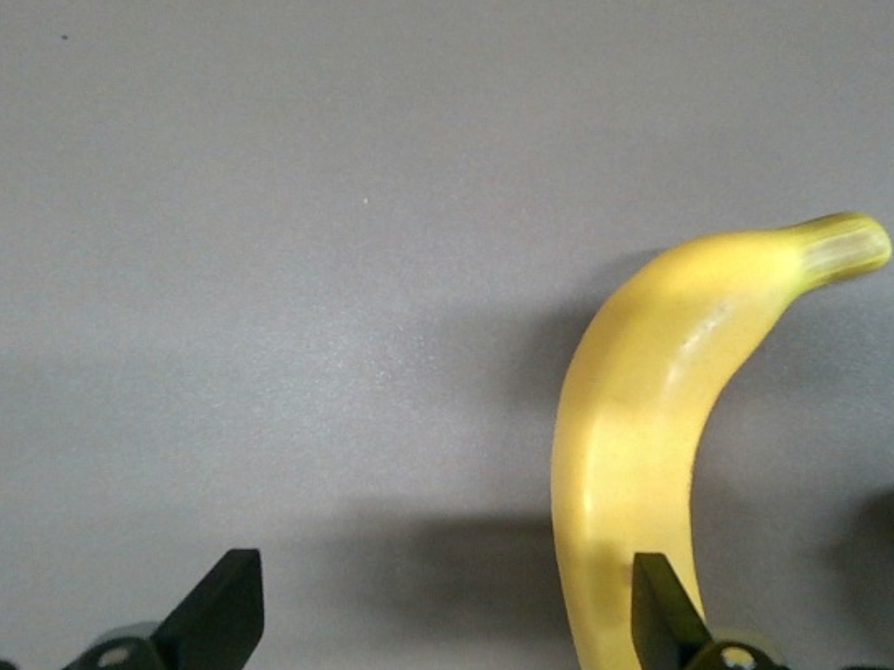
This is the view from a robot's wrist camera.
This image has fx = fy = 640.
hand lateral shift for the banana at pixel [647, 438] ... right: 5.1 centimeters
